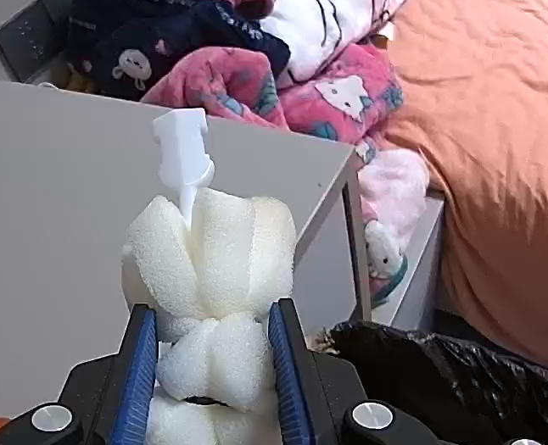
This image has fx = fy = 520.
Which of point column 517, row 252 and the black-lined trash bin at column 509, row 392 is the camera farther from?
A: point column 517, row 252 B: the black-lined trash bin at column 509, row 392
A
Which of point column 266, row 302 and point column 532, row 249 is the camera farther from?
A: point column 266, row 302 B: point column 532, row 249
B
Which of the white foam sponge brush at column 208, row 297 and point column 422, row 226 is the camera farther from?
A: the white foam sponge brush at column 208, row 297 B: point column 422, row 226
B
Which of point column 97, row 430 and point column 301, row 252 is the camera farther from?
A: point column 97, row 430 B: point column 301, row 252
B
Where along the depth axis is point column 48, row 305, counting from the camera?
A: 30.5 cm B: 9.4 cm C: 55.2 cm D: 16.9 cm
A
For the log: distance between the black-lined trash bin at column 509, row 392 and point column 422, row 226?
A: 69.0 cm B: 38.7 cm
B
What distance is there between the white foam sponge brush at column 208, row 297 and point column 266, row 302?
1.4 cm.
